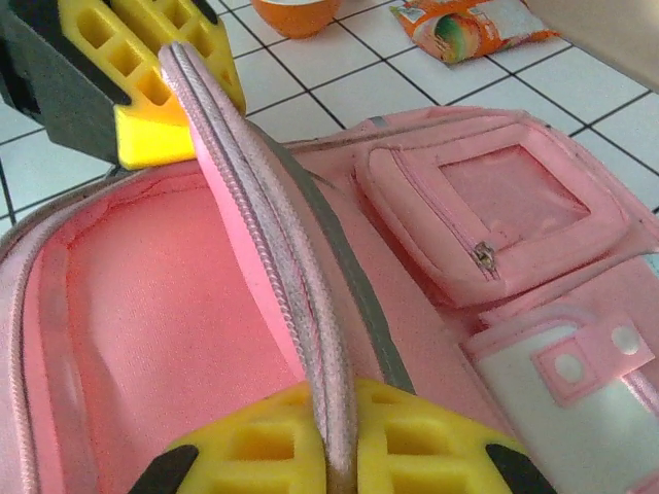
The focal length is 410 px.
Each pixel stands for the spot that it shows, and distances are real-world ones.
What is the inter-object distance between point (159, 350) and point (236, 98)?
0.108 m

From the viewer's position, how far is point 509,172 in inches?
10.67

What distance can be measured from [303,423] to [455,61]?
455 mm

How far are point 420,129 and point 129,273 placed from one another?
0.685 ft

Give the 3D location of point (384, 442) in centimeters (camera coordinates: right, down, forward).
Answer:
(0.9, 3.1, 6.5)

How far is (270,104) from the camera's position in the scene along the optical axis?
1.381ft

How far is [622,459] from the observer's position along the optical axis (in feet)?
0.548

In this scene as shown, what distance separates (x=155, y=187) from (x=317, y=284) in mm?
146

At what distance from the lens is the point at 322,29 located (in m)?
0.476

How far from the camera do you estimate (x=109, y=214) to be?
195mm

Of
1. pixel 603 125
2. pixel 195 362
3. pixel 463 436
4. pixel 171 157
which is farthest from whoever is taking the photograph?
pixel 603 125

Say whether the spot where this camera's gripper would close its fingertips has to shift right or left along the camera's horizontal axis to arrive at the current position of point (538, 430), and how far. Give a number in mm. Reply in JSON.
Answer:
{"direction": "right", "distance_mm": 87}

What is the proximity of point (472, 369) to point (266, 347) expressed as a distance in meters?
0.094

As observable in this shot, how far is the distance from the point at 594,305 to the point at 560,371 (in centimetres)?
4.4

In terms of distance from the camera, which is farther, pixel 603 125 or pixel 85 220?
pixel 603 125

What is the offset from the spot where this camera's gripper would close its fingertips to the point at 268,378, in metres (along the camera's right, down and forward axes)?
(-0.029, 0.021, 0.084)

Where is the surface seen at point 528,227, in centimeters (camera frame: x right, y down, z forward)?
(11.9, -1.4, 24.2)

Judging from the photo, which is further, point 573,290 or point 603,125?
point 603,125

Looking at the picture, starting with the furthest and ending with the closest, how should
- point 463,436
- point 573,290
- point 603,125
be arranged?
point 603,125 > point 573,290 > point 463,436

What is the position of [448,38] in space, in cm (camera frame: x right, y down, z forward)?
(12.9, -23.0, 43.6)

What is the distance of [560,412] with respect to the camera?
0.177 metres

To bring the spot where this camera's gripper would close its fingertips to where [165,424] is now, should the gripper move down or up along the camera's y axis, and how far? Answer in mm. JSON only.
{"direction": "down", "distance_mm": 35}

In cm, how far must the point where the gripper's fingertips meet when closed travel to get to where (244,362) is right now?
9.4

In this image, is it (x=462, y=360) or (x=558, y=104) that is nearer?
(x=462, y=360)

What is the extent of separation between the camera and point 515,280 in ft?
0.678

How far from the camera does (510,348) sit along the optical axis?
0.619 feet

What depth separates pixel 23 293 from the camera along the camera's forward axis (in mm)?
155
